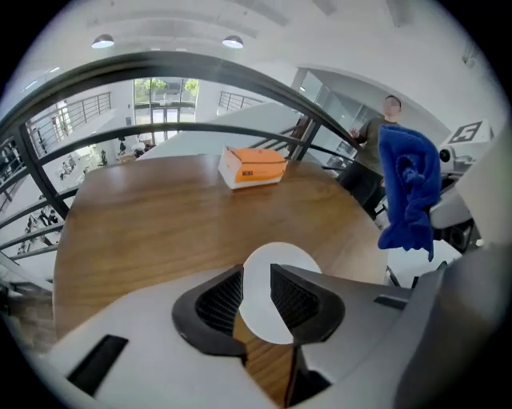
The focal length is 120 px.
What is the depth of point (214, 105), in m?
5.28
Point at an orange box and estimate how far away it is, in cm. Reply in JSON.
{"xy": [246, 166], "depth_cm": 25.7}
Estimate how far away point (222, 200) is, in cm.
24.5
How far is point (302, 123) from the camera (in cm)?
218.0
